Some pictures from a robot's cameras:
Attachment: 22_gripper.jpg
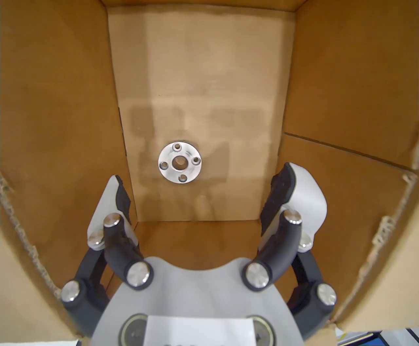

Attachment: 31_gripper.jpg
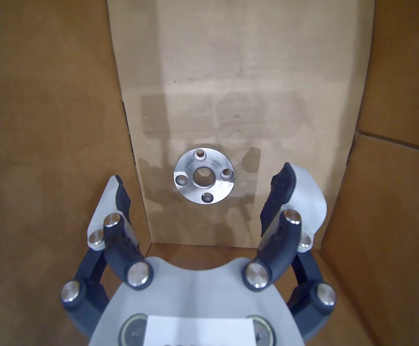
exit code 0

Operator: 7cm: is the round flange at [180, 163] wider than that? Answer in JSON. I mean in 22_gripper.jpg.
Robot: {"value": false}
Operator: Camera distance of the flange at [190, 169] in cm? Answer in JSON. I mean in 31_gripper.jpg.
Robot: {"value_cm": 14.3}
